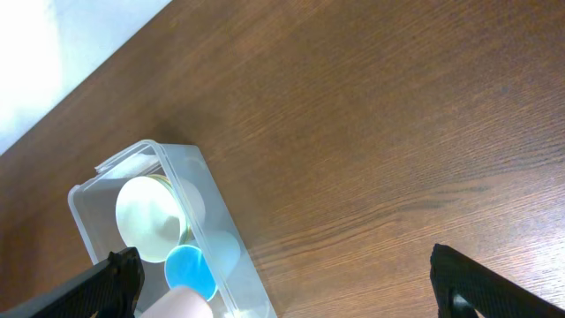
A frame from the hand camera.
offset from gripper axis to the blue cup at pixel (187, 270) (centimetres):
left: 12; down: 20
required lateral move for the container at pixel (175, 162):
left
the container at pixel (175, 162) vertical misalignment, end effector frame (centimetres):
down: 8
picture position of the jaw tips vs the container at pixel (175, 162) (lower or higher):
lower
